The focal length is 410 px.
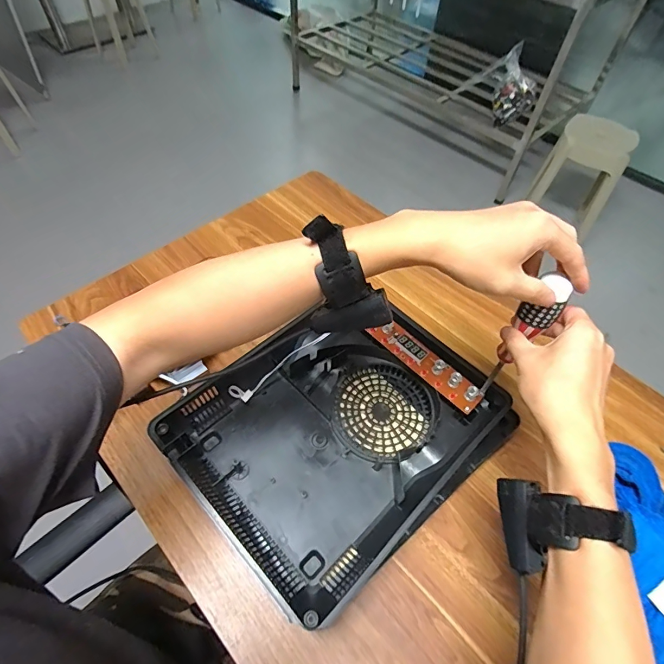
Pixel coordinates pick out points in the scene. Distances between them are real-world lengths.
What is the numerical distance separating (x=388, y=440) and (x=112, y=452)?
0.338 m

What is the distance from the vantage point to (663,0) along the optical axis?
74.59 inches

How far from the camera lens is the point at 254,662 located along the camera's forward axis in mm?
388

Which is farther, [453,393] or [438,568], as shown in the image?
[453,393]

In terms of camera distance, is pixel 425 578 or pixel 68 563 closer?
pixel 425 578

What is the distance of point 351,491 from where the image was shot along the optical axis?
1.515 ft

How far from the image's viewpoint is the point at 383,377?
21.67 inches

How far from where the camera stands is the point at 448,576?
0.433m

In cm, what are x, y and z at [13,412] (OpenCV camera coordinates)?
(-19.5, 4.9, 25.0)

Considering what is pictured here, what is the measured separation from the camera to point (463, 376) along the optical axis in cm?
50.4

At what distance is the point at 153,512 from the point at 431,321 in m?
0.457

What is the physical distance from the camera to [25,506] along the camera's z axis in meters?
0.275

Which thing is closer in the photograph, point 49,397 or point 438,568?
point 49,397

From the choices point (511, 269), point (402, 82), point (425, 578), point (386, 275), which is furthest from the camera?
point (402, 82)

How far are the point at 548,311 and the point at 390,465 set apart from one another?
244 mm

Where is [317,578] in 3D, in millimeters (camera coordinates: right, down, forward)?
(-15, 249, 412)

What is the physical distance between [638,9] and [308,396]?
2.399 metres

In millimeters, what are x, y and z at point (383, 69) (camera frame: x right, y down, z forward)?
(274, -1403, 2176)

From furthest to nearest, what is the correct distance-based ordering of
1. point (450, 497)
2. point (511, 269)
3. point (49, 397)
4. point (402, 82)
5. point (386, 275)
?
point (402, 82), point (386, 275), point (450, 497), point (511, 269), point (49, 397)

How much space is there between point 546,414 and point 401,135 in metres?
2.168

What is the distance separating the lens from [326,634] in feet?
1.312

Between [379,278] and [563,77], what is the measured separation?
6.790ft

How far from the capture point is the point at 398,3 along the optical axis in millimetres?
1858
